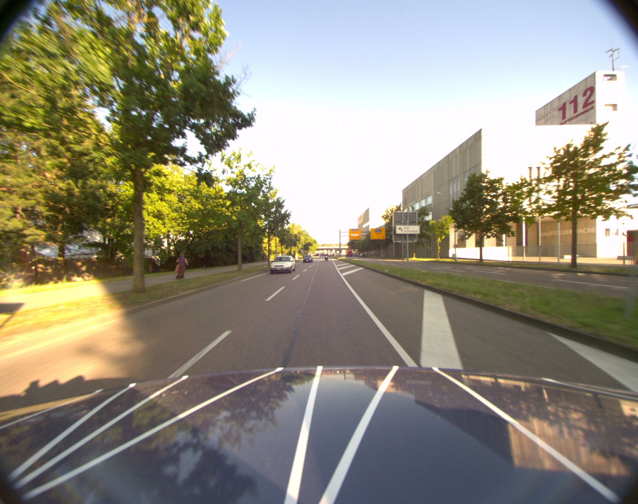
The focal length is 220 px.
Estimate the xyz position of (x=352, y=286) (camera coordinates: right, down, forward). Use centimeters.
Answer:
(155, 154, 1078)

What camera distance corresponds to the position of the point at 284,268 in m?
17.3

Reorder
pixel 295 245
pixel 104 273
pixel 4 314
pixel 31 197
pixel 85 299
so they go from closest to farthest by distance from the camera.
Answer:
pixel 4 314, pixel 85 299, pixel 31 197, pixel 104 273, pixel 295 245

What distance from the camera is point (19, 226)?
11072 millimetres

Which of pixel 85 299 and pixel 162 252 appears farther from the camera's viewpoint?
pixel 162 252

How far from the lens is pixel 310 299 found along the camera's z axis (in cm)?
810

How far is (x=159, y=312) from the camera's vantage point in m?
6.72

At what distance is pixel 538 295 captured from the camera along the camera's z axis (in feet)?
22.5

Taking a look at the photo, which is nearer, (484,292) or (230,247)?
(484,292)

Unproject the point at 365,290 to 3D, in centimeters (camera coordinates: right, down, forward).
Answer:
(196, 154, 965)

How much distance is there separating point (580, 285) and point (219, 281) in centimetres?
1793

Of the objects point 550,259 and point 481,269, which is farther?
point 550,259

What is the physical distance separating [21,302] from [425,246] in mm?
61884

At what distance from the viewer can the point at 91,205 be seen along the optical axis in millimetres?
13632

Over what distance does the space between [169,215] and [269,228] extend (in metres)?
10.0

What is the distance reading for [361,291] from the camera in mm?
9436

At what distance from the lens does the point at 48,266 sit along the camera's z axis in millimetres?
15476

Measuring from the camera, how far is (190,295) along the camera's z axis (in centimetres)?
873

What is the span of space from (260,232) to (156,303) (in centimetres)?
1872

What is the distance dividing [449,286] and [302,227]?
50.9 meters

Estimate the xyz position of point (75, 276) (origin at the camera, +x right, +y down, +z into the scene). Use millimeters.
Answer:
(-18671, 1682, 17092)

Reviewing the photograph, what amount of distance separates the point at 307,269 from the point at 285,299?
1381 cm

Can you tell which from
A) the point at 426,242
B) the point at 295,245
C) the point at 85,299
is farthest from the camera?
the point at 426,242
